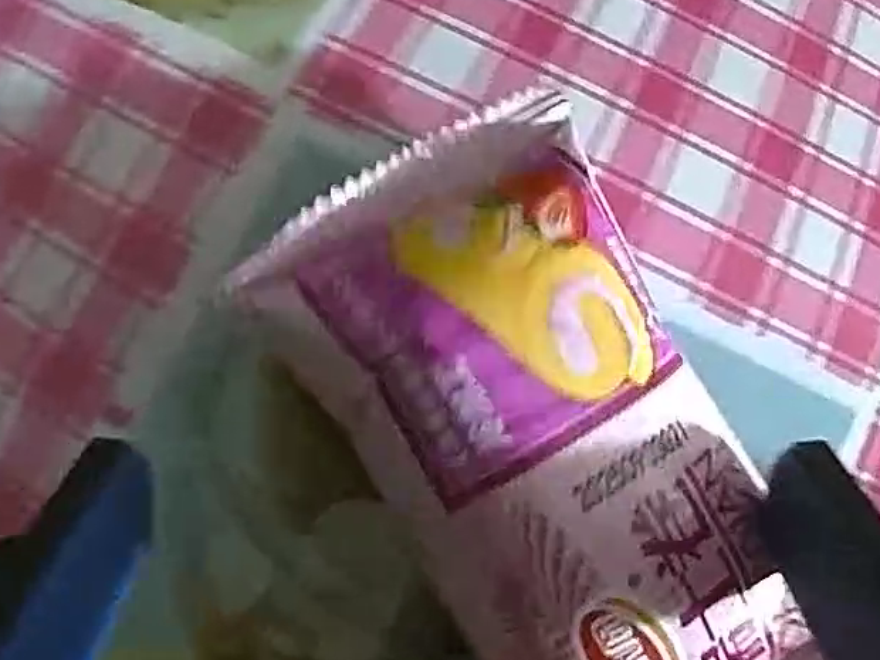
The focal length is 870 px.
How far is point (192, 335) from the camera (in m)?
0.142
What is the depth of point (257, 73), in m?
0.158
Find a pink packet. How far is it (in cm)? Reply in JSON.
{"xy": [459, 301], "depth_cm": 11.4}
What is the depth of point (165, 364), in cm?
14.0
